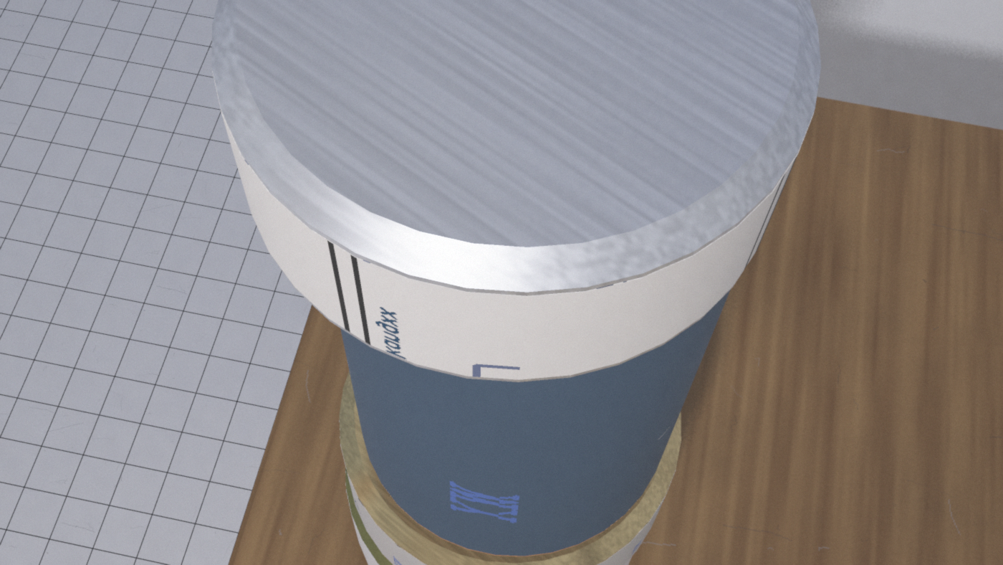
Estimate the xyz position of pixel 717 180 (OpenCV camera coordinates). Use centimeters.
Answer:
(2.7, -1.3, 14.9)

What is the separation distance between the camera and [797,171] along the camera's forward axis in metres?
0.411

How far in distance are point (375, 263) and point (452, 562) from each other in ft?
0.468

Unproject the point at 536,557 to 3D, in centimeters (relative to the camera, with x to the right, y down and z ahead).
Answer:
(0.8, 6.3, 27.2)

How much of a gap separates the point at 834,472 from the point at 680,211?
0.772ft

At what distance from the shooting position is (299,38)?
0.158 m

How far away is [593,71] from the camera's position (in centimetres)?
15.7

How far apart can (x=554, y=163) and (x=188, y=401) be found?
1.013m

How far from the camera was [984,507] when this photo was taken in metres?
0.354

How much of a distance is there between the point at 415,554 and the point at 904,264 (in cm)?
20.7

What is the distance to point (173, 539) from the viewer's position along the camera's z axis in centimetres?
104.5

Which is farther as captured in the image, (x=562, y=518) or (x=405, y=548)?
(x=405, y=548)

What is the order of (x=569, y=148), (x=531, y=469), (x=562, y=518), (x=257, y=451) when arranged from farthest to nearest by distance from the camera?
1. (x=257, y=451)
2. (x=562, y=518)
3. (x=531, y=469)
4. (x=569, y=148)

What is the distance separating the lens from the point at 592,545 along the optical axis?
27.4 centimetres

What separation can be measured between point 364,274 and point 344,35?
0.109 ft

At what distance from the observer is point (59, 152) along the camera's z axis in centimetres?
124.1

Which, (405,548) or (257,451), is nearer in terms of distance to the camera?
(405,548)

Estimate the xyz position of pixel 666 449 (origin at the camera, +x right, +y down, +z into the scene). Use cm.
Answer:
(4.0, 4.0, 28.7)

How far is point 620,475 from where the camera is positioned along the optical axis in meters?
0.237

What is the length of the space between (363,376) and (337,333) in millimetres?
159

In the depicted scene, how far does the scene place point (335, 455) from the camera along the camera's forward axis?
0.357m

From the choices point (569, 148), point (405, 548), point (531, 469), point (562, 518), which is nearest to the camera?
point (569, 148)
